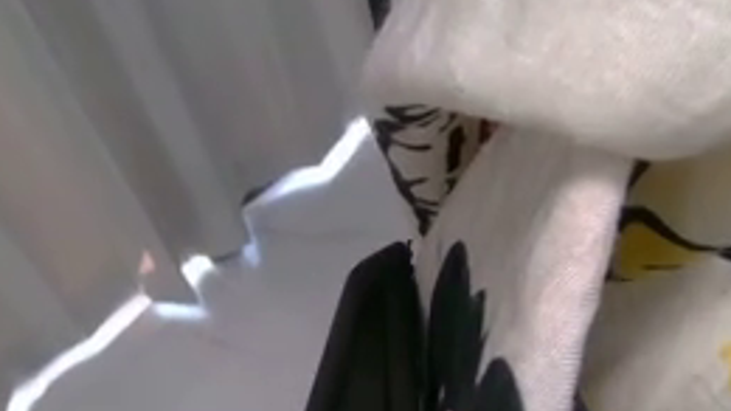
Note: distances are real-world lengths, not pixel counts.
Can you estimate how far pixel (158, 387) is from pixel (290, 263)? Reply in plain English.
Answer: The 3D distance between pixel (290, 263) and pixel (158, 387) comes to 0.33 m.
Find the distance between pixel (116, 60) and the camera. Reply in plain English.
Answer: As far as I can tell, pixel (116, 60) is 1.44 m from the camera.
Checking: how far is pixel (366, 178) from my camera right now? Reply in plain English.
Answer: The z-distance from the camera to pixel (366, 178) is 1.81 m.
Work out how much farther pixel (310, 181) lies from the camera than pixel (23, 344) does. Reply in plain English.
Answer: Depth-wise, pixel (310, 181) exceeds pixel (23, 344) by 0.28 m.
For this image, determine the depth of pixel (141, 406). Reply in plain English.
Answer: The z-distance from the camera to pixel (141, 406) is 1.53 m.
